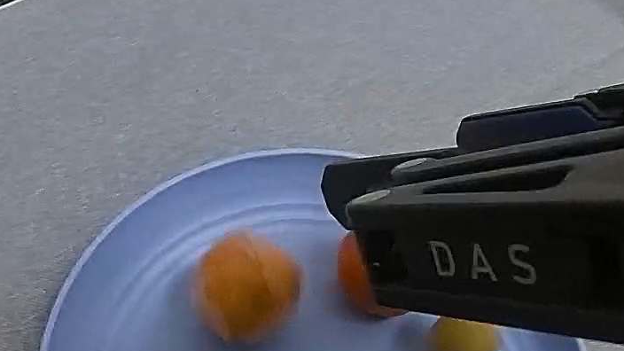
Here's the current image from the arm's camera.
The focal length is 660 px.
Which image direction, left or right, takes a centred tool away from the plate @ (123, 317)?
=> Right
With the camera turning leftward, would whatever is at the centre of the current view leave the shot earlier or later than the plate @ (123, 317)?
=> Earlier
